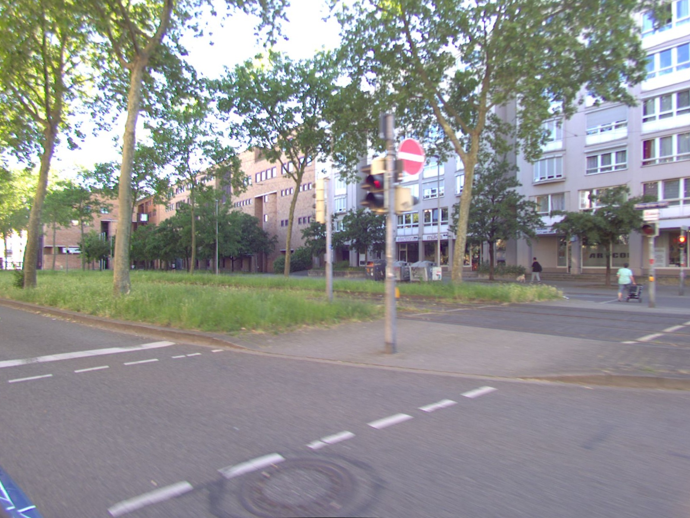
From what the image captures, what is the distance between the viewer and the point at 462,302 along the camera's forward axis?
14715 millimetres

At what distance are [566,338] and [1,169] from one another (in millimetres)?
37297

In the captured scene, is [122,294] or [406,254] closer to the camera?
[122,294]

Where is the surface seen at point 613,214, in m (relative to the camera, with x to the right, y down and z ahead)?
(14.62, -2.37, 23.91)

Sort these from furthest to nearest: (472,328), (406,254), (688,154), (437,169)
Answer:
1. (406,254)
2. (437,169)
3. (688,154)
4. (472,328)

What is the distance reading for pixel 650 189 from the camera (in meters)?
28.2

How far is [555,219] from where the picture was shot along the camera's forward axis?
3276 centimetres

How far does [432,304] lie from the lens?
14.3 metres

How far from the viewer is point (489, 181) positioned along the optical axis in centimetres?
3026

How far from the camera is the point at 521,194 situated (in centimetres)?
3481

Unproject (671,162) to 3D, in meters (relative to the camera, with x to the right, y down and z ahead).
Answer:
(20.18, -5.81, 27.18)

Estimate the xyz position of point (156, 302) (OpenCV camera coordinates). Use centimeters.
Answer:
(-483, 108, 1090)

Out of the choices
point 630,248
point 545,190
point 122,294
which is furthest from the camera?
point 545,190

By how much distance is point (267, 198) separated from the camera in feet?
221

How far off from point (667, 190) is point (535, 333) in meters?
26.0

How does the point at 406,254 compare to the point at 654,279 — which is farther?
the point at 406,254

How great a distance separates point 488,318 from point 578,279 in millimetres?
23580

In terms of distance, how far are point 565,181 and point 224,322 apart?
30707 mm

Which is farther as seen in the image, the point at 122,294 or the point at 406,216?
the point at 406,216

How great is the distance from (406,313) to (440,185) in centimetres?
3150

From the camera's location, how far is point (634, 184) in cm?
2866

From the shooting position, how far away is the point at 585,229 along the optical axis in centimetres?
2554

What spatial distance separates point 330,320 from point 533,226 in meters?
29.0
